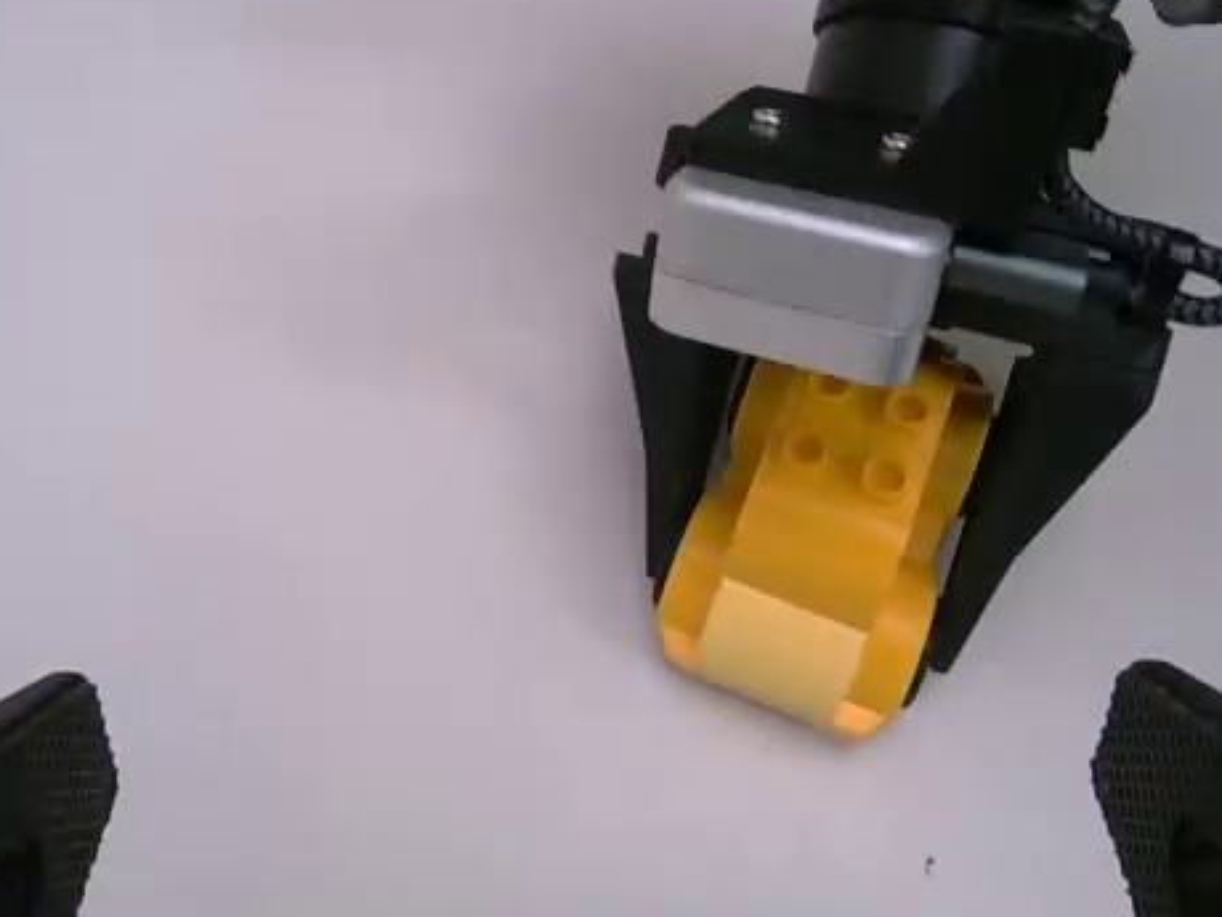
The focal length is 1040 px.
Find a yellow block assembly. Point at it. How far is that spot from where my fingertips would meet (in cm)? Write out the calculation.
Where the fingertips would meet: at (607, 729), depth ≈ 9.5 cm
Yellow block assembly: at (843, 516), depth ≈ 20.8 cm
Forward = object depth - fingertip depth = 20.8 - 9.5 = 11.3 cm
Right of the fingertips ≈ 4.8 cm
Down from the fingertips ≈ -0.2 cm
Total distance = √(forward² + right² + down²) = √(11.3² + 4.8² + (-0.2)²) = 12.3 cm
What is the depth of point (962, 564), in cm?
21.4
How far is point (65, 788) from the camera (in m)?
0.087
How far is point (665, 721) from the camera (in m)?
0.239
